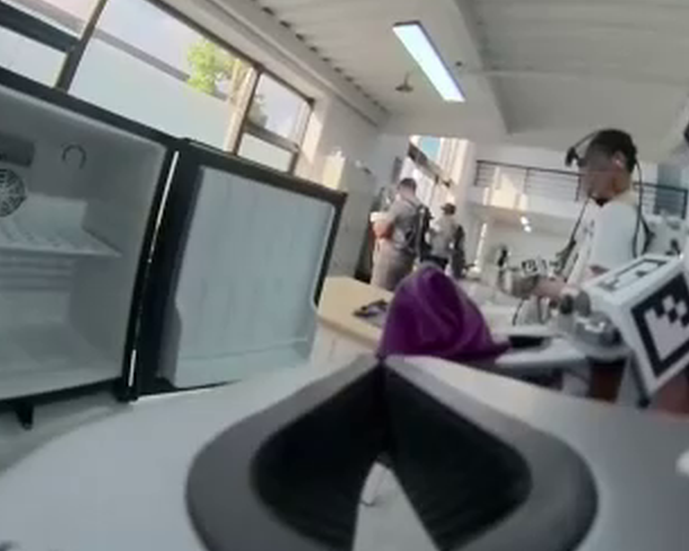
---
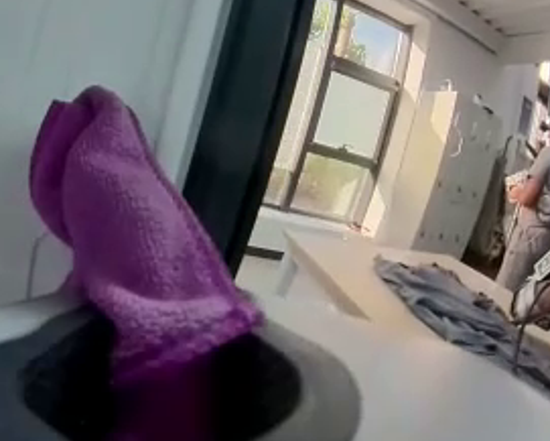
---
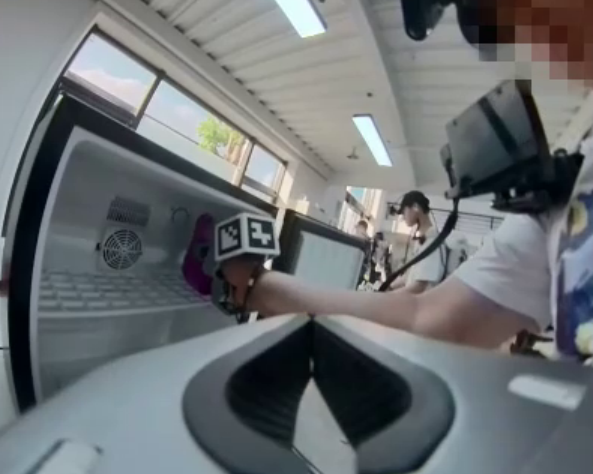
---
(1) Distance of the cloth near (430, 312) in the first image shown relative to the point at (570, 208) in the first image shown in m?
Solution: About 3.87 m apart.
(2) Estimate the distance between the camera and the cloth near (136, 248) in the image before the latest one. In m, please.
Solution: That's 0.08 m.
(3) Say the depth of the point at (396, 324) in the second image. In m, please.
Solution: 0.80 m.
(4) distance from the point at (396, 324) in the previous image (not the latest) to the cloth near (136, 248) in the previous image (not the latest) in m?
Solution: Close to 0.83 m.
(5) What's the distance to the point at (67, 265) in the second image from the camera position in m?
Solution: Depth: 0.13 m.
